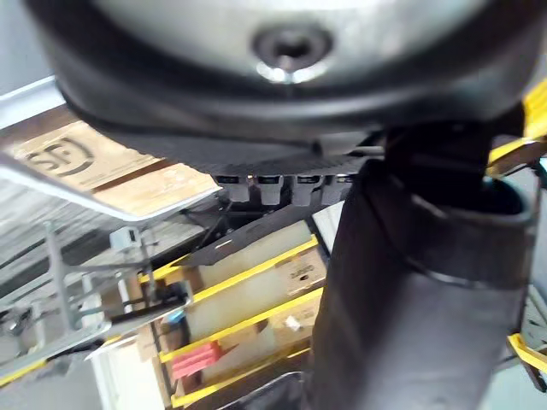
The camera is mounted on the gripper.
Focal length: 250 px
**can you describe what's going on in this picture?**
a black and silver piece of equipment fills the top and right of the view, very close to the camera. behind it, tilted, there are shelves with yellow edges holding a few things, plus a cardboard box and some grey metal framing. it looks like a workshop or storage area, and parts of it are blurry or overexposed.

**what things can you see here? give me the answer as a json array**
["cardboard box", "shelves with yellow edges", "red item on a shelf", "grey metal frame", "black and silver machine part with a screw", "black tapered part"]

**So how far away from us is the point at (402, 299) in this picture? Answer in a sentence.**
The camera is 0.051 m from the point at (402, 299).

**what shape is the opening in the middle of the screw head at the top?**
roughly round

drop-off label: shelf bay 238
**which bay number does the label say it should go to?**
it should go to shelf bay 238.

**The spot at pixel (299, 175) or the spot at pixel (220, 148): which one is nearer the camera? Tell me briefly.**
The spot at pixel (220, 148), I think.

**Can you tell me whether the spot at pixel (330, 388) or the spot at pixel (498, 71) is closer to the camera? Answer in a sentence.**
The spot at pixel (498, 71) is the nearer one.

